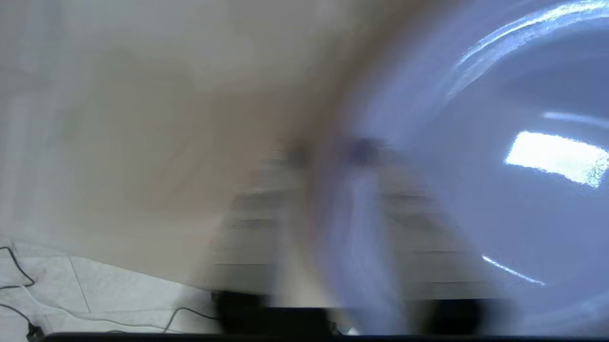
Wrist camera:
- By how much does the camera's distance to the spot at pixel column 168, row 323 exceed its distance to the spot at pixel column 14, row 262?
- The spot at pixel column 168, row 323 sits 0.23 m further back.
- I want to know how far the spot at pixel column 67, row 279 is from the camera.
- Its depth is about 1.27 m.
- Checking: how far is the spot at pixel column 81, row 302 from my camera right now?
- That's 1.33 m.
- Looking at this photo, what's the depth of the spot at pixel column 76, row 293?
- Its depth is about 1.31 m.
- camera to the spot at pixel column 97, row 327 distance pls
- Roughly 1.36 m from the viewpoint.
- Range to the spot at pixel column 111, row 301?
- I'd estimate 1.35 m.
